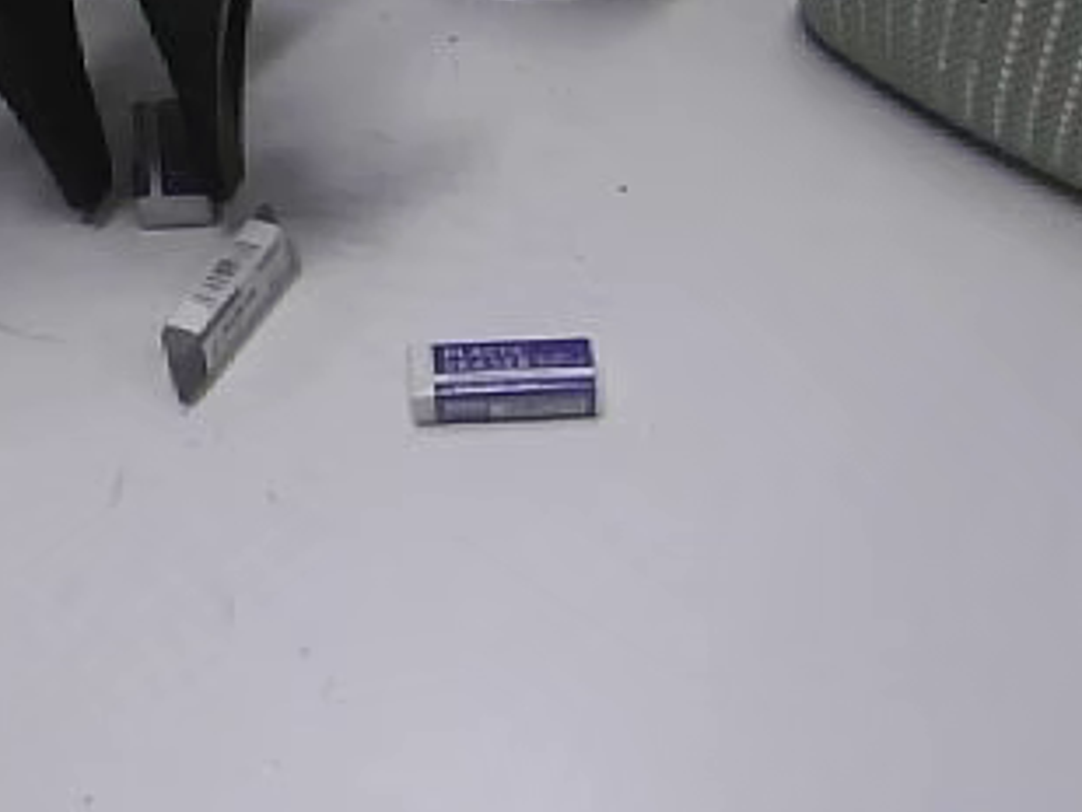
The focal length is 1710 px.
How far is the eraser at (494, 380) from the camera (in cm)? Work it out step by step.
True size ≈ 4.8 cm
Opposite edges: (410, 384), (599, 376)
Size in pixels = √((599 - 410)² + (384 - 376)²) = 189 px
Distance from the camera = focal length × true size / size in pixels = 1710 × 4.8 / 189 = 43.4 cm
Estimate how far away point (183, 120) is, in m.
0.456
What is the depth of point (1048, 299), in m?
0.485
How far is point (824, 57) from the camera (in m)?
0.545
